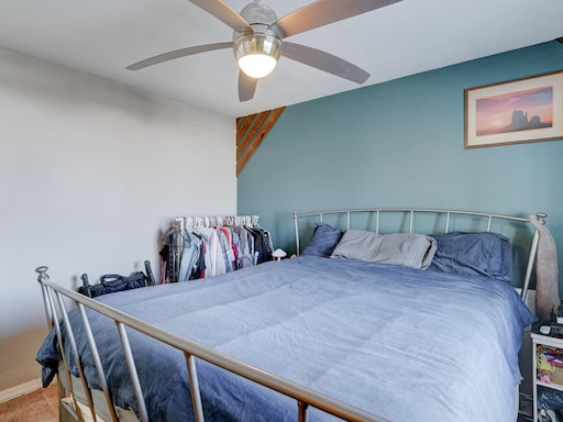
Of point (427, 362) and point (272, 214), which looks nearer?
point (427, 362)

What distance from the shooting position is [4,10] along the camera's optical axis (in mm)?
1711

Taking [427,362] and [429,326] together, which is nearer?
[427,362]

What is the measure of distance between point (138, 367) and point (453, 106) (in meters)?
2.85

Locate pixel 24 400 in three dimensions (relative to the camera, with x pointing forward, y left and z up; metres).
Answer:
(2.10, 1.82, -1.34)

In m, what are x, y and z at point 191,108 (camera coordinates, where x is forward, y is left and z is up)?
(3.53, 1.03, 1.18)

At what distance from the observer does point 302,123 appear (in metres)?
3.55

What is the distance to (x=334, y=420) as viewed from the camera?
2.46ft

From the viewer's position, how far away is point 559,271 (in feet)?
7.56

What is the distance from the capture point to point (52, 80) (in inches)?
93.4

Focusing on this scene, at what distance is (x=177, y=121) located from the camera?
336cm

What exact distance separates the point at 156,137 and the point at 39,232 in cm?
139

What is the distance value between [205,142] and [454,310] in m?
3.02

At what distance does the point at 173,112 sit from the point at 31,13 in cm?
160

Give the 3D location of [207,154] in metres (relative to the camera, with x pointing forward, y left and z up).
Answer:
(3.72, 0.90, 0.68)

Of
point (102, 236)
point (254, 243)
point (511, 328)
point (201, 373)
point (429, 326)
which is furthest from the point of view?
point (254, 243)

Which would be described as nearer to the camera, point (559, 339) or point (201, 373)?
point (201, 373)

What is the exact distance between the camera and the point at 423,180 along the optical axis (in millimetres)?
2848

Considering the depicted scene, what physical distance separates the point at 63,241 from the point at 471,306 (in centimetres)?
282

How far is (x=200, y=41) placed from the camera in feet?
6.99

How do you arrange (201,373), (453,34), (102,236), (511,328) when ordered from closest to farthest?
(201,373), (511,328), (453,34), (102,236)

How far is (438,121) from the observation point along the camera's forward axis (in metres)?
2.76

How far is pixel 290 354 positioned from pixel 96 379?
2.55 feet
